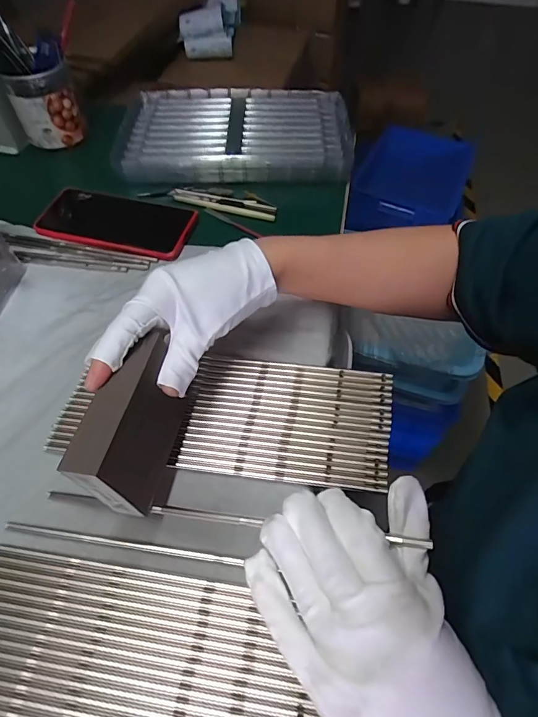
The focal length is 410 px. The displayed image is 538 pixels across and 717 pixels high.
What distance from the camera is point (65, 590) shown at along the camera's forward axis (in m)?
0.260

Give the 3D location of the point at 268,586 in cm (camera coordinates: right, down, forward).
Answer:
(0.0, 12.6, 22.7)

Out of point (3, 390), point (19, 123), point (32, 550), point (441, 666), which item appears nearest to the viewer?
point (441, 666)

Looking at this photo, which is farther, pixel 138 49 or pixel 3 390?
pixel 138 49

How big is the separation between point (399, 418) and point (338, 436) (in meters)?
0.614

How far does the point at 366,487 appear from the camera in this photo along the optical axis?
292 mm

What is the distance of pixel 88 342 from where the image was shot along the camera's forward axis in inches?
14.27

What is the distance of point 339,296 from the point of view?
1.107ft

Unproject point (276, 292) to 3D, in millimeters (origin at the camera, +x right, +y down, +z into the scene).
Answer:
(5, -48, 300)

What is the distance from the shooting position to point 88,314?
0.376 metres

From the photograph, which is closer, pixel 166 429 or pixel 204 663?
pixel 204 663

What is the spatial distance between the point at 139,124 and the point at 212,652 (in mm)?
551

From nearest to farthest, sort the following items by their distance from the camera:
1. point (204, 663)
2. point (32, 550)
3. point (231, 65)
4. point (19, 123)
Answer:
point (204, 663) → point (32, 550) → point (19, 123) → point (231, 65)

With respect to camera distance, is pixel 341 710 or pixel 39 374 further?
pixel 39 374

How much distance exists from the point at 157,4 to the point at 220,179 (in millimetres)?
809

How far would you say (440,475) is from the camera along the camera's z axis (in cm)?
99.6

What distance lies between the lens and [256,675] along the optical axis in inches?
9.28

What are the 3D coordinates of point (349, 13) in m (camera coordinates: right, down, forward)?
(0.387, -1.671, 1.992)

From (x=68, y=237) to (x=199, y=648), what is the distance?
0.392 metres

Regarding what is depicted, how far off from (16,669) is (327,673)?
0.595 feet

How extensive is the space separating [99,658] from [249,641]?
88mm

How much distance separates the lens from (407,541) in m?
0.226

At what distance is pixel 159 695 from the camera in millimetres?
232
